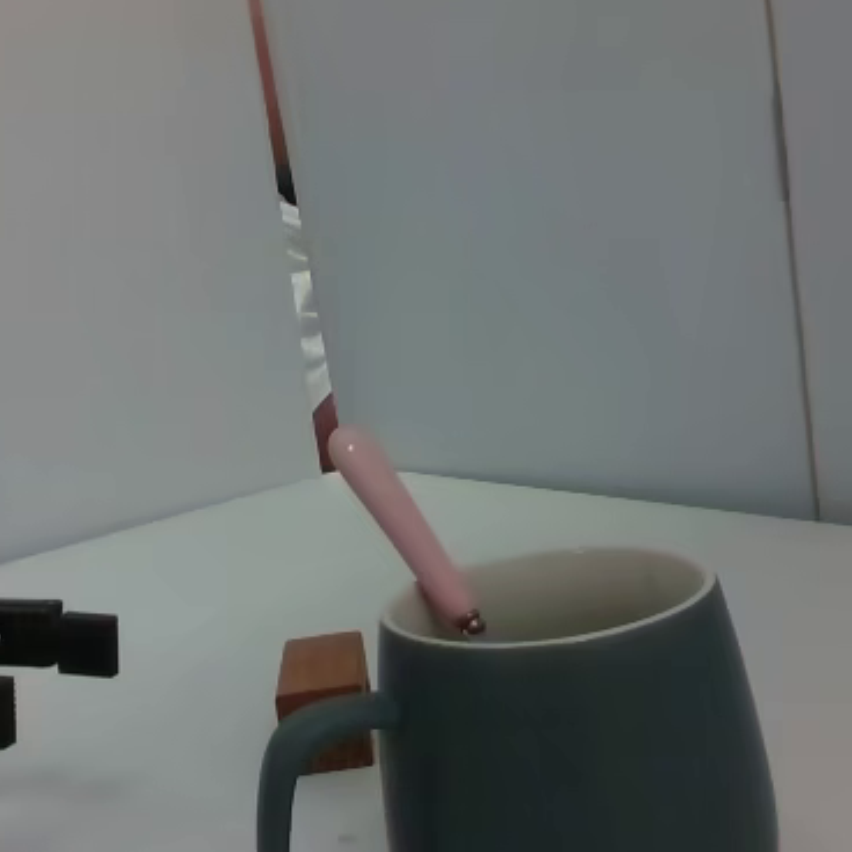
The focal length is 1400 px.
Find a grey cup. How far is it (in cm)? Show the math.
Location: (582, 792)
Edge pixels: (260, 815), (764, 759)
Span in pixels = sqrt((764 - 260)^2 + (815 - 759)^2) = 507 px
Actual span ≈ 11.7 cm
Depth = focal length * actual span / span in pixels = 1400 * 11.7 / 507 = 32.3 cm
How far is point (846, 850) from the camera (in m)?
0.373
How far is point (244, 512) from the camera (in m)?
0.931
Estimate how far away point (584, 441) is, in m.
0.813
